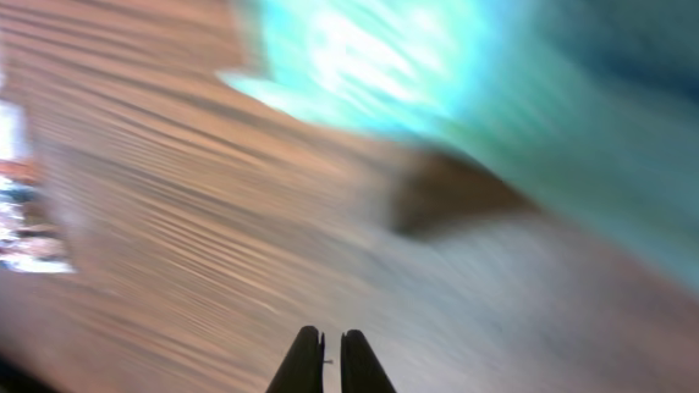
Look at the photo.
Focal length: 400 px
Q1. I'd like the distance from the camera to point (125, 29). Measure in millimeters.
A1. 120 millimeters

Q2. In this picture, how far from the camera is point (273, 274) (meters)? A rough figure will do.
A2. 0.14 meters

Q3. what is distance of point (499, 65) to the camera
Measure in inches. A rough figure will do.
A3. 3 inches

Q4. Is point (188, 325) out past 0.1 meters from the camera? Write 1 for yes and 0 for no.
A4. 1

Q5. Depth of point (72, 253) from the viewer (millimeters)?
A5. 211 millimeters

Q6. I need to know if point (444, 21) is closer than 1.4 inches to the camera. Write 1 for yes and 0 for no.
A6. 0

